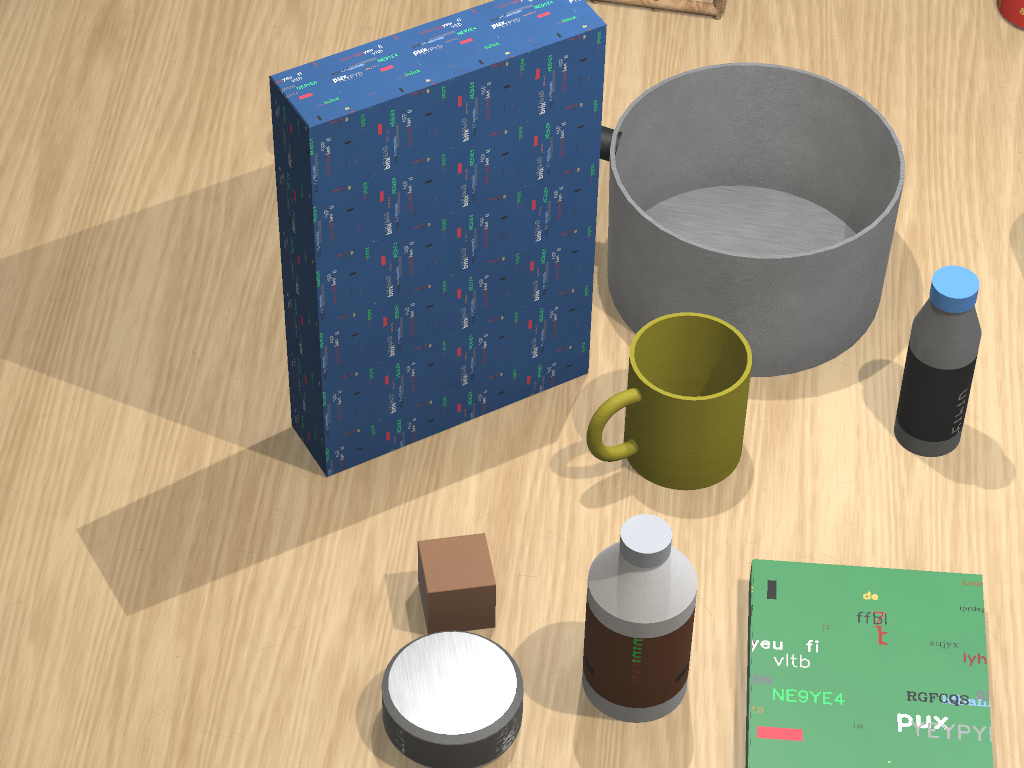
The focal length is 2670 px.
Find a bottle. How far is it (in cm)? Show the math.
Location: (939, 365)
Edge pixels: (907, 354), (974, 367)
Size in the image = √((974 − 907)² + (367 − 354)²) = 68 px
Real size ≈ 4.4 cm
Depth = focal length × real size ÷ size in the image = 2670 × 4.4 ÷ 68 = 172.8 cm
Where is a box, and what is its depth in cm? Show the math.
Location: (438, 222)
Edge pixels: (280, 246), (595, 226)
Size in the image = √((595 − 280)² + (246 − 226)²) = 316 px
Real size ≈ 20.9 cm
Depth = focal length × real size ÷ size in the image = 2670 × 20.9 ÷ 316 = 176.6 cm
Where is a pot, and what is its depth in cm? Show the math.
Location: (754, 196)
Edge pixels: (752, 63), (752, 376)
Size in the image = 376 − 63 = 313 px
Real size ≈ 22.8 cm
Depth = focal length × real size ÷ size in the image = 2670 × 22.8 ÷ 313 = 194.5 cm
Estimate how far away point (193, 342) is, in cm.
184.1
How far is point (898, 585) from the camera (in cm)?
166.8
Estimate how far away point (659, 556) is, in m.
1.540
